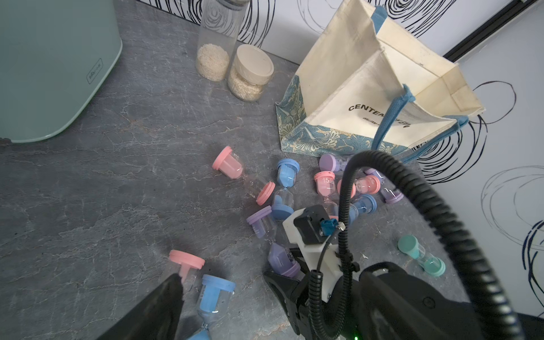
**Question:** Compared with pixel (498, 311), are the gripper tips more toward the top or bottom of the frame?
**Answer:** top

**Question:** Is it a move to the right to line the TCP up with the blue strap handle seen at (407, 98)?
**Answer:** yes

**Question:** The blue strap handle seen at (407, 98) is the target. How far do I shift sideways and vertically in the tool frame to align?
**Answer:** right: 18.8 cm / up: 5.4 cm

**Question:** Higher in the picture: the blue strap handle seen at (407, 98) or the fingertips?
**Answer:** the blue strap handle seen at (407, 98)

